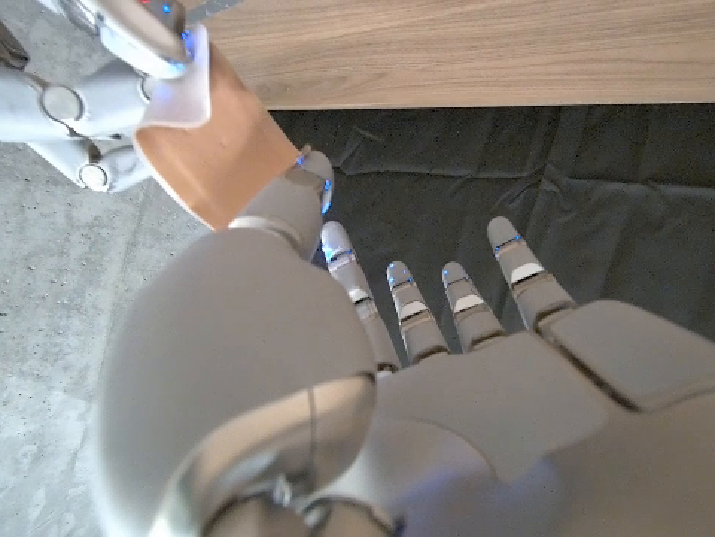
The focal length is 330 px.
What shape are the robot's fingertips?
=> They are rounded.
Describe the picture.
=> A grey robot hand reaches forward as a thin, tan, flexible piece is held between its thumb and another robot hand, with a wooden surface, dark cloth and a grey floor behind.
Find the real distance, not the image one, between the point located at (219, 155) and the surface at (170, 33).
=> 4.1 cm
Which is farther away in this picture, the surface at (653, 196) or the point located at (219, 155)?
=> the surface at (653, 196)
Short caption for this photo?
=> Robot hands with a tan sheet
